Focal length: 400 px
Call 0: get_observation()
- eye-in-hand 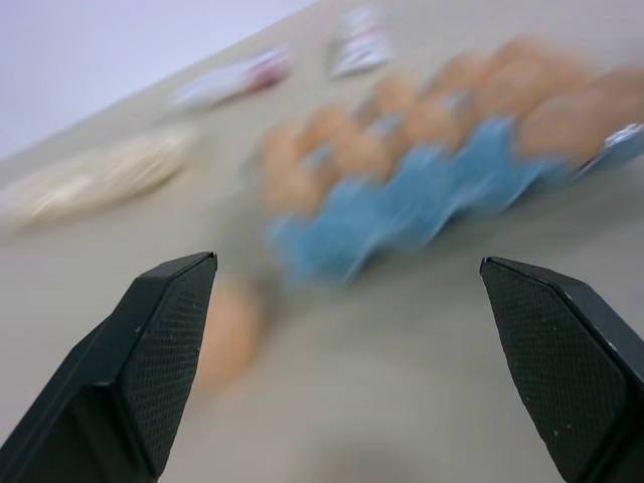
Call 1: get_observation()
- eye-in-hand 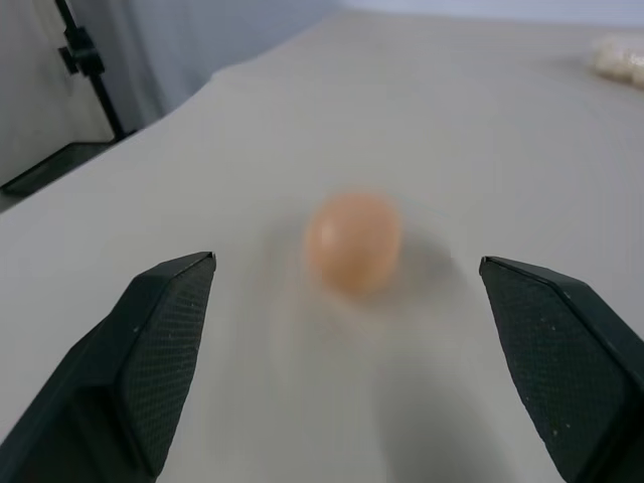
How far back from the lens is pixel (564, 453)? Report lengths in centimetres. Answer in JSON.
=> {"value_cm": 6.8}
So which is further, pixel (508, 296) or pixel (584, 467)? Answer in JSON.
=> {"value": "pixel (508, 296)"}
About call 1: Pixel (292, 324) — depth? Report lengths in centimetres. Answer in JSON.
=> {"value_cm": 13.9}
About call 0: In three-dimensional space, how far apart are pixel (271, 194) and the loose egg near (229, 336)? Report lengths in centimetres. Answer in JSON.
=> {"value_cm": 9.5}
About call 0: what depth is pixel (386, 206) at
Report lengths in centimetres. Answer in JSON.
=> {"value_cm": 21.0}
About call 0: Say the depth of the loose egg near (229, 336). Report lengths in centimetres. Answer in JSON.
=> {"value_cm": 17.5}
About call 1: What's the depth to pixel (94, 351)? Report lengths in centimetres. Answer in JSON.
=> {"value_cm": 6.0}
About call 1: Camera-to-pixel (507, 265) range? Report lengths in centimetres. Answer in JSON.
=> {"value_cm": 9.0}
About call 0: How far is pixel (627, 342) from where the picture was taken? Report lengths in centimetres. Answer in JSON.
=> {"value_cm": 6.2}
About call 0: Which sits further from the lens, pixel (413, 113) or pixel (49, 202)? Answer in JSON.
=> {"value": "pixel (49, 202)"}
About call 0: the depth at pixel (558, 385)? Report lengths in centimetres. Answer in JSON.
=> {"value_cm": 7.2}
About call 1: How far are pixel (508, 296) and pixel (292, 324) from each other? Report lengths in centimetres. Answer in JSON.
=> {"value_cm": 7.5}
